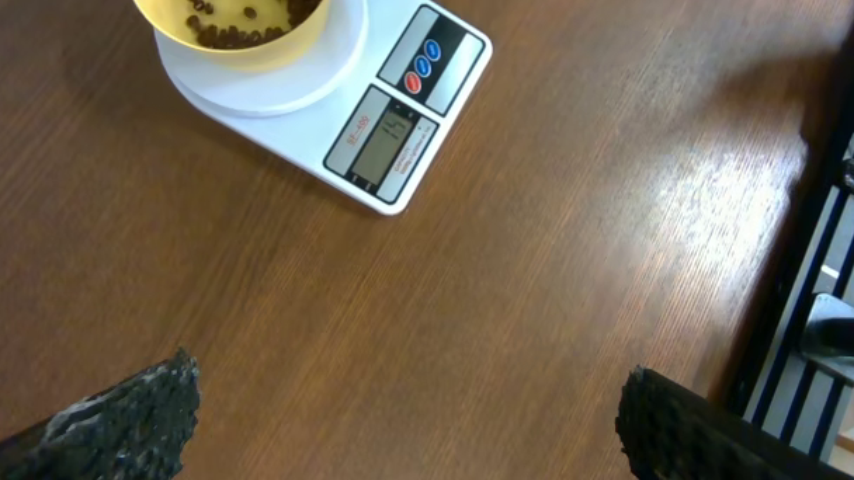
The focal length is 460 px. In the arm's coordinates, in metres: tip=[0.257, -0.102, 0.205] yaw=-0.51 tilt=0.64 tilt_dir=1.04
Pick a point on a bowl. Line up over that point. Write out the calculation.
Bowl: at (165, 4)
Going straight down, the gripper lands at: (409, 338)
Gap right in the picture ≈ -0.149 m
Gap up in the picture ≈ 0.197 m
Picture right, in the arm's axes = (cos(yaw), sin(yaw)) = (cos(-0.51), sin(-0.51)) = (0.873, -0.488)
Picture up, in the arm's axes = (-sin(yaw), cos(yaw)) = (0.488, 0.873)
Move = gap right * picture right + gap up * picture up = -0.149 * (0.873, -0.488) + 0.197 * (0.488, 0.873) = (-0.034, 0.245) m
Goal = tip + move = (0.257, -0.102) + (-0.034, 0.245) = (0.223, 0.143) m
Distance to move = sqrt((-0.034)^2 + 0.245^2) = 0.247 m
Lined up before moving (within 0.02 m)? 0.247 >= 0.02, so no
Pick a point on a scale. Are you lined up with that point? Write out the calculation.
Scale: at (351, 112)
Going straight down, the gripper lands at: (409, 338)
Gap right in the picture ≈ -0.041 m
Gap up in the picture ≈ 0.151 m
Picture right, in the arm's axes = (cos(yaw), sin(yaw)) = (cos(-0.51), sin(-0.51)) = (0.873, -0.488)
Picture up, in the arm's axes = (-sin(yaw), cos(yaw)) = (0.488, 0.873)
Move = gap right * picture right + gap up * picture up = -0.041 * (0.873, -0.488) + 0.151 * (0.488, 0.873) = (0.038, 0.152) m
Goal = tip + move = (0.257, -0.102) + (0.038, 0.152) = (0.295, 0.050) m
Distance to move = sqrt(0.038^2 + 0.152^2) = 0.157 m
Lined up (within 0.02 m)? 0.157 >= 0.02, so no
